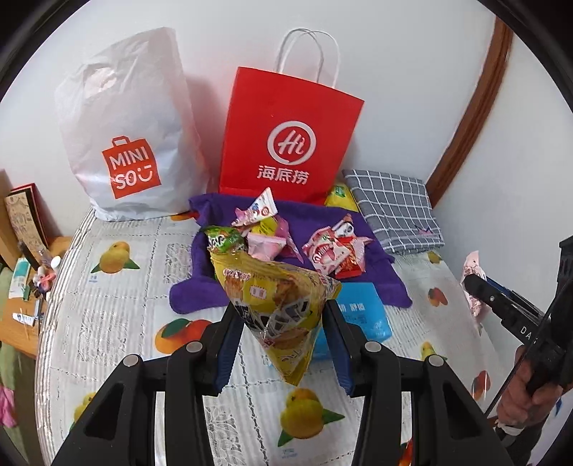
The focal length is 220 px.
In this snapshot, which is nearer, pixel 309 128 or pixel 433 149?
pixel 309 128

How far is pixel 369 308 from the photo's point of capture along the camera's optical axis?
0.850 feet

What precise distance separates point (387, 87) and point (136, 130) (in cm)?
52.8

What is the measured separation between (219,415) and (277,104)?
1.391 ft

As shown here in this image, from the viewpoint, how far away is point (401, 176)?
562mm

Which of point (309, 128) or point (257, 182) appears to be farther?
point (257, 182)

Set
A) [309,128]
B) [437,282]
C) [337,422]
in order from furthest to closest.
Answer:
1. [437,282]
2. [309,128]
3. [337,422]

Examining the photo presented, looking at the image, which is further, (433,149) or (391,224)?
(433,149)

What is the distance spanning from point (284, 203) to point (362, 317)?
0.873ft

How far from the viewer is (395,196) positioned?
0.544 m

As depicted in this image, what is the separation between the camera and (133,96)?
17.9cm

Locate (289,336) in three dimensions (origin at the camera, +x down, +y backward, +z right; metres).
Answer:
(0.038, -0.091, 0.003)

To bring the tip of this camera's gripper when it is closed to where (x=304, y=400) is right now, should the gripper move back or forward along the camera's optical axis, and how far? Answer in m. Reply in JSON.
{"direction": "forward", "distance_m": 0.082}

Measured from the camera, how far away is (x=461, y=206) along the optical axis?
21.68 inches

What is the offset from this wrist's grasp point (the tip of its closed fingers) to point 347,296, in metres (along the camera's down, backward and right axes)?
(0.026, -0.134, 0.083)

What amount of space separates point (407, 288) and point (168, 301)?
431 mm

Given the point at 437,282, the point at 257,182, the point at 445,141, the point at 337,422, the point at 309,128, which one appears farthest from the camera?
the point at 445,141

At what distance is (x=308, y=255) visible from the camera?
372 millimetres

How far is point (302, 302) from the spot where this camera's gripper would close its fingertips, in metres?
0.049

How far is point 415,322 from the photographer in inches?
13.26

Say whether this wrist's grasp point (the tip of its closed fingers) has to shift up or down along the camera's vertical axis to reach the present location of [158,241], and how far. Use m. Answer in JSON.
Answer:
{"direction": "up", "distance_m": 0.046}

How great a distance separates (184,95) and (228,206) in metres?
0.217

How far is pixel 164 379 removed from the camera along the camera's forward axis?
0.202 ft

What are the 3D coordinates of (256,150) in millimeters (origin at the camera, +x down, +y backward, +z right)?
(-168, -347, -43)

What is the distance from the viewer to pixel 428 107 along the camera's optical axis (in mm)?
422

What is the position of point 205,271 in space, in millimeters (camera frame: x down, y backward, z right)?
(29, -272, -99)

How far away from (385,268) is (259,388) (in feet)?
0.979
